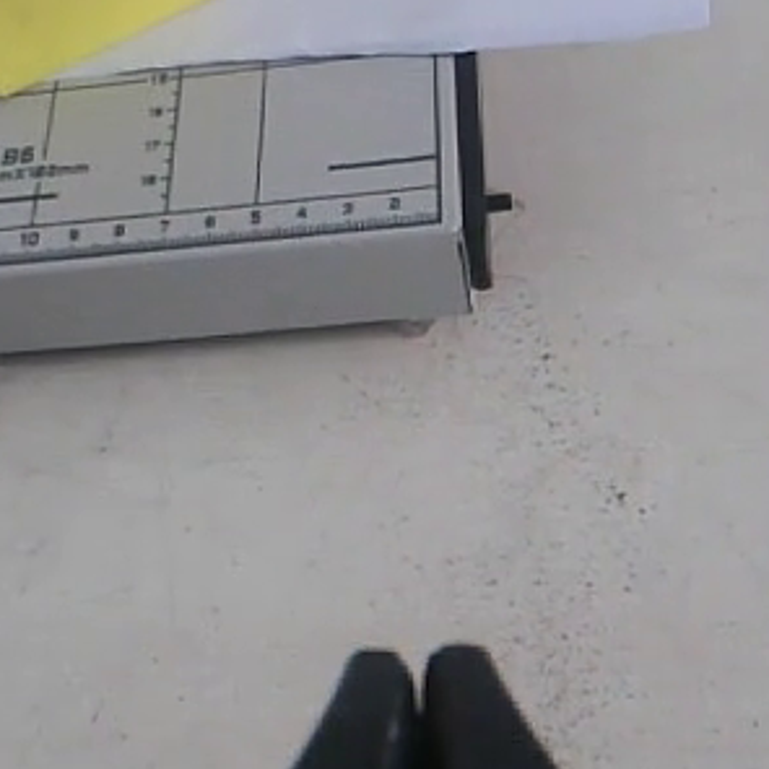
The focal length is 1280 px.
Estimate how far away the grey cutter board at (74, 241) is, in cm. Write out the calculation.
Actual size ≈ 6.2 cm
Endpoints: (66, 85), (80, 347)
Apparent size = √((80 - 66)² + (347 - 85)²) = 262 px
Depth = focal length × actual size / apparent size = 1280 × 6.2 / 262 = 30.3 cm
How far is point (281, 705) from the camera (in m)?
0.258
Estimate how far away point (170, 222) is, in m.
0.279
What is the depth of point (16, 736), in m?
0.263
